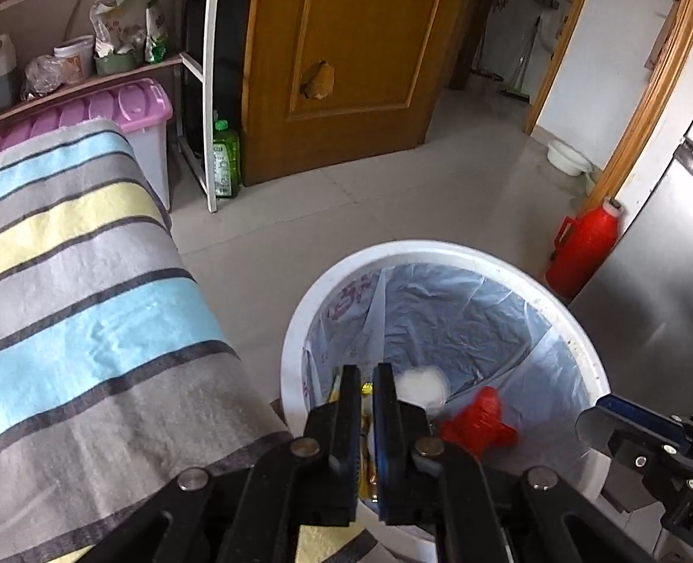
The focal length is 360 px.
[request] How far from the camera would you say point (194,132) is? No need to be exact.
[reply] Roughly 104 cm from the viewpoint.
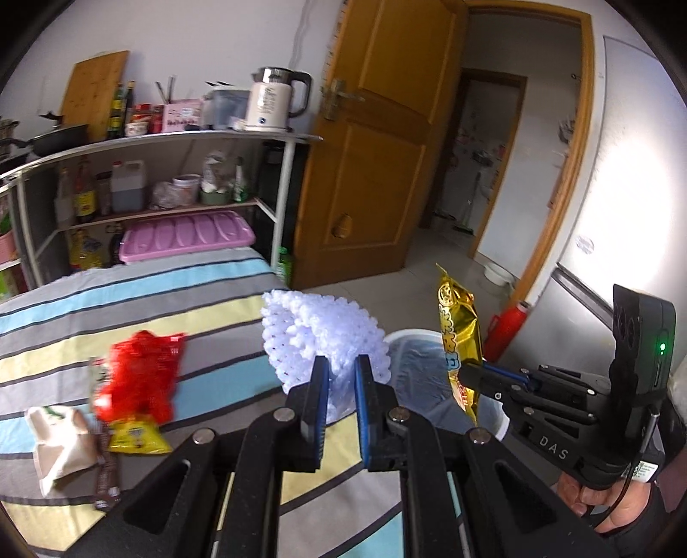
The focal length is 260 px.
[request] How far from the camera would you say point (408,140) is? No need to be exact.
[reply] Roughly 114 cm from the viewpoint.
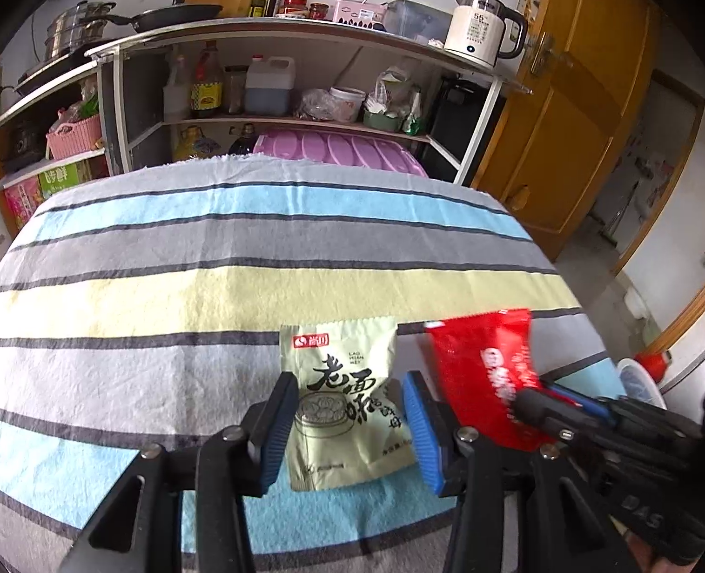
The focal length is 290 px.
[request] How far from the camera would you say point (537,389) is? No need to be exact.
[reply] Roughly 12 cm from the viewpoint.
